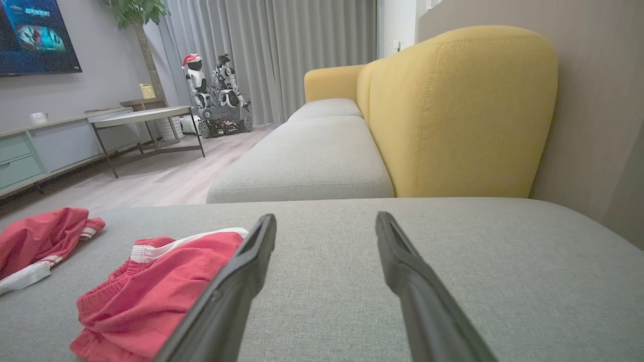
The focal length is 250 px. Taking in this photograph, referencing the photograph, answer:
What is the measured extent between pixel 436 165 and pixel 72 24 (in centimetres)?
348.4

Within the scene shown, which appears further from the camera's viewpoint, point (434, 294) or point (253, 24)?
point (253, 24)

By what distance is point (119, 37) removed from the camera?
270.0 cm

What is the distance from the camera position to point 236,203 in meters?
0.53

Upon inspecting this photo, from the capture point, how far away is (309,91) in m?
2.86

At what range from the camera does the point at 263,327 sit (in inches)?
9.78

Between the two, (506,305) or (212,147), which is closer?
(506,305)

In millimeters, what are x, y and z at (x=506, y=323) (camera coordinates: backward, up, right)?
(-231, -117, 176)

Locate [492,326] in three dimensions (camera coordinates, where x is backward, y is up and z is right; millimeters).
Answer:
(-229, -118, 161)

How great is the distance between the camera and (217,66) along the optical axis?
3.22 meters

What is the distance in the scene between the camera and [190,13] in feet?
10.71

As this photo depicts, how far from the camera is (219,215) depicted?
47.8 centimetres

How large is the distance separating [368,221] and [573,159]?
0.46m

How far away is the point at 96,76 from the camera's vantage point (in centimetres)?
244.0

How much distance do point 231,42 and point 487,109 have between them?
3.88 metres

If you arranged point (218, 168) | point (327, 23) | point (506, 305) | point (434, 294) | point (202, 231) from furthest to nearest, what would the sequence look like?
point (327, 23) → point (218, 168) → point (202, 231) → point (506, 305) → point (434, 294)

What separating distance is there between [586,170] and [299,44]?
3673 millimetres
